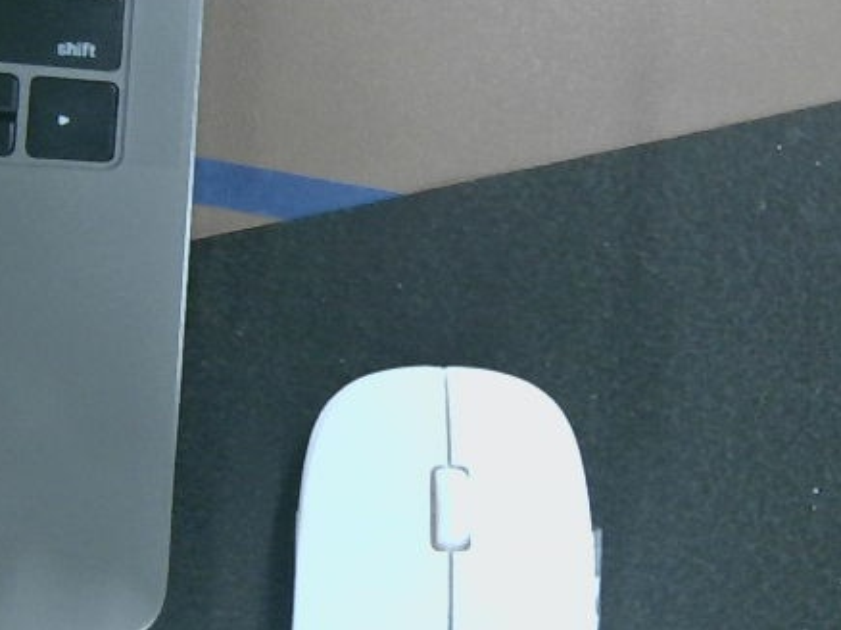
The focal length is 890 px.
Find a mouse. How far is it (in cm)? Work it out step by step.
Position in the image: (450, 557)
Edges: (296, 545), (598, 545)
Size in pixels = 598 − 296 = 302 px
Actual size ≈ 5.9 cm
Depth = focal length × actual size / size in pixels = 890 × 5.9 / 302 = 17.4 cm
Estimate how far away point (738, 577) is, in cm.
19.8
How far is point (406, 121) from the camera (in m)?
0.198
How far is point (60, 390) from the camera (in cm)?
17.6
